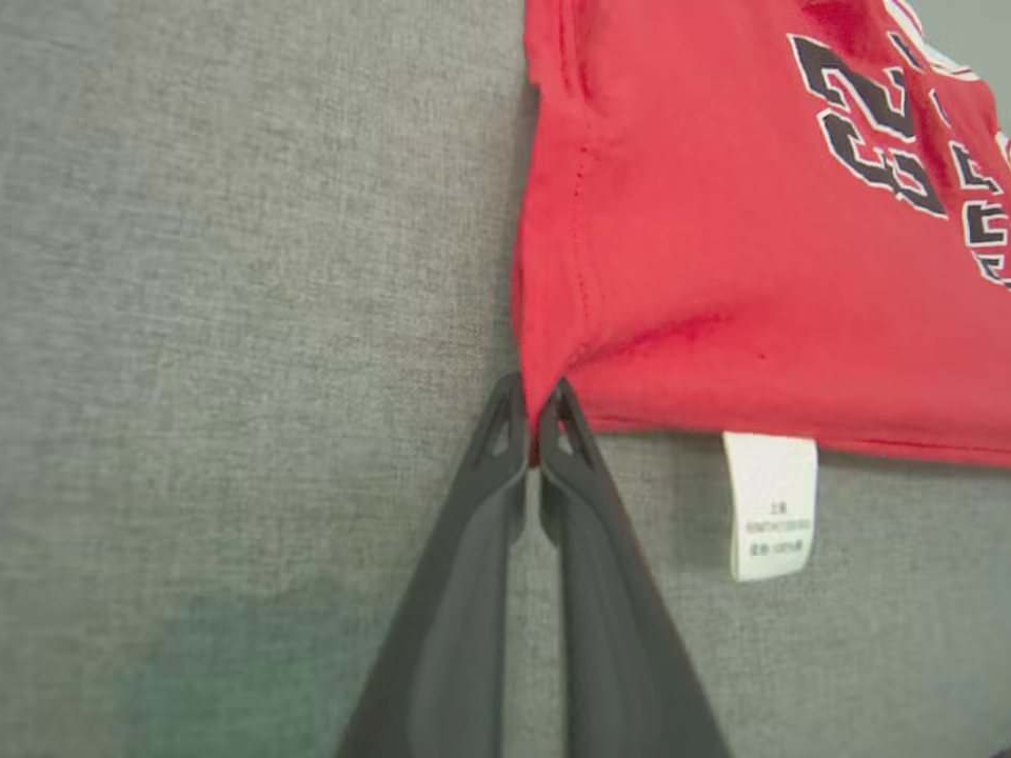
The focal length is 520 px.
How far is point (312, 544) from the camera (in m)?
0.096
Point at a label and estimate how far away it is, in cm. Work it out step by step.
Pixel: (772, 461)
Endpoints: (770, 436), (770, 577)
Size in pixels = 577 − 436 = 141 px
Physical size ≈ 3.5 cm
Depth = focal length × physical size / size in pixels = 520 × 3.5 / 141 = 12.9 cm
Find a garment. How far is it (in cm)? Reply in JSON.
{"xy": [805, 275], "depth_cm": 16.3}
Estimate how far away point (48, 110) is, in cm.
9.4
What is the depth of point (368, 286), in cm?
11.1
